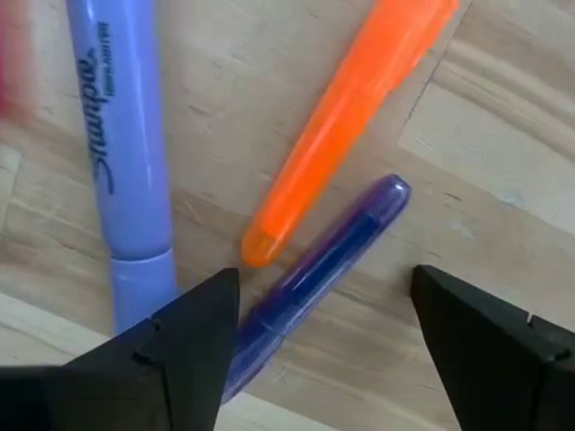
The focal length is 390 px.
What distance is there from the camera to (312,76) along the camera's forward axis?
0.090 meters

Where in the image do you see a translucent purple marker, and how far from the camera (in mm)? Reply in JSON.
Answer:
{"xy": [319, 275], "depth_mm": 101}

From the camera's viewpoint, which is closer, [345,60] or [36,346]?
[345,60]

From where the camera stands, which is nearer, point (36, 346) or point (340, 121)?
point (340, 121)

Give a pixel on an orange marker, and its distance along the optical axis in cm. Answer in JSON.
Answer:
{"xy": [355, 120], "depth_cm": 8.8}

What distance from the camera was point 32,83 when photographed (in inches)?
3.59

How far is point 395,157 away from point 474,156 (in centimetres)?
2.0

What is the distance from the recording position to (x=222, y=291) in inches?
3.54

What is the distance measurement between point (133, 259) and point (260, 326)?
0.037 meters

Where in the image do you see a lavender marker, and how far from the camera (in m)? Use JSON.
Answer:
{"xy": [115, 144], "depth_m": 0.083}

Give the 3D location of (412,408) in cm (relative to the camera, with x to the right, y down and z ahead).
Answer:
(3.9, 5.9, 11.8)

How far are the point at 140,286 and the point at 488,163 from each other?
0.090m

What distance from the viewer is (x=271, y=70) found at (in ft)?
0.294

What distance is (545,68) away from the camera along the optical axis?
8.8cm

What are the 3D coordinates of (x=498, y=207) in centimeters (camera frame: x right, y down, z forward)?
(5.4, -0.2, 9.8)

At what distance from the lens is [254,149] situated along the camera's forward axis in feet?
0.312

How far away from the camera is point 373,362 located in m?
0.113

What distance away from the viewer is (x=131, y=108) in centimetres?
8.2

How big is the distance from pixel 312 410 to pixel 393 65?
0.100m
